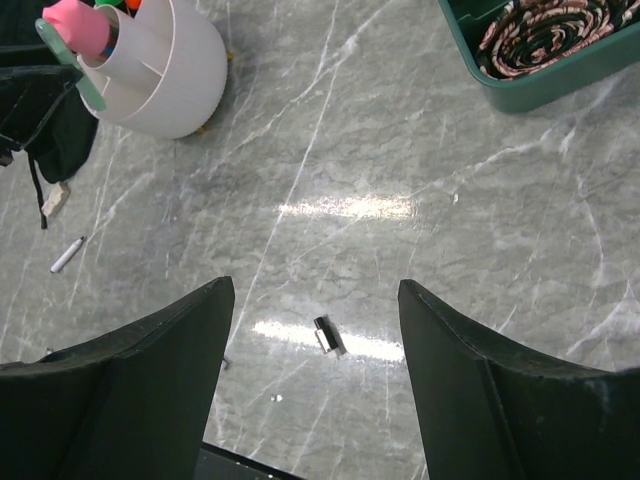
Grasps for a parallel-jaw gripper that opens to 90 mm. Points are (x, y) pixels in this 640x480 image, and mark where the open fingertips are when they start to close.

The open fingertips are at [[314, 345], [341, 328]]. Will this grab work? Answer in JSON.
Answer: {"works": true}

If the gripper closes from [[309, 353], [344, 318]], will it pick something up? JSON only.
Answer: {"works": true}

